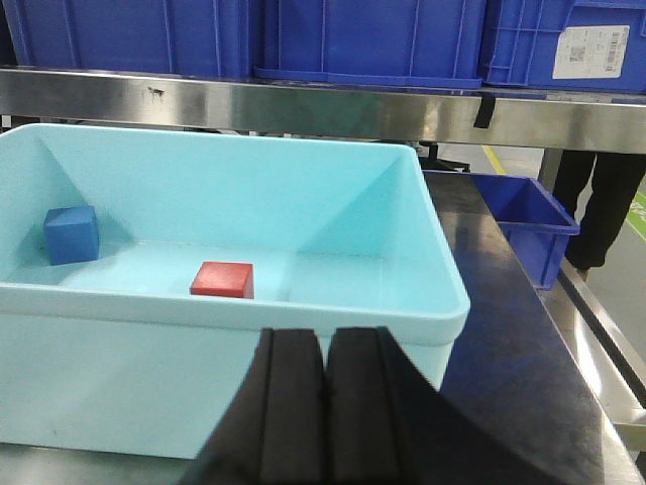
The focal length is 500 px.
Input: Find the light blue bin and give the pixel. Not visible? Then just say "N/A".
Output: <434, 304>
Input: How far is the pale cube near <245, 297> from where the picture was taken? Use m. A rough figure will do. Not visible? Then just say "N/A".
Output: N/A
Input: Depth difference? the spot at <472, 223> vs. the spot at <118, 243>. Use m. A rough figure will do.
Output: 0.08 meters
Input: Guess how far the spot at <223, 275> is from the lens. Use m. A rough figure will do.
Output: 0.31 meters
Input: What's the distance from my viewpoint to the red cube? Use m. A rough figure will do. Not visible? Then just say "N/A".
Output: 0.30 meters
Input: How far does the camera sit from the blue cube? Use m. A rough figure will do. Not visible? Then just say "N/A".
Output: 0.39 meters
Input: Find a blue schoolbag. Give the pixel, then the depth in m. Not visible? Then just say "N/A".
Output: N/A
